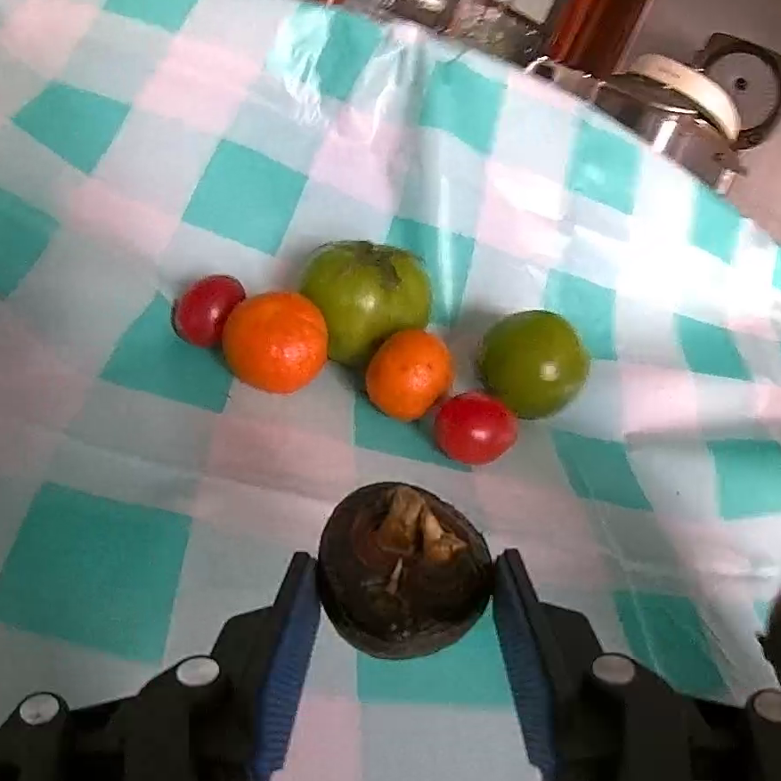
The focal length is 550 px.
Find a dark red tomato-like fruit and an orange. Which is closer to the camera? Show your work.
Dark red tomato-like fruit: at (473, 427), depth ≈ 23.7 cm
Orange: at (275, 335), depth ≈ 21.5 cm
Compare the depths: 21.5 < 23.7
Closer to the camera: orange
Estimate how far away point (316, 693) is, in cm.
14.4
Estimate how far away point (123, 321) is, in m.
0.214
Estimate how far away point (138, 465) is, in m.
0.179
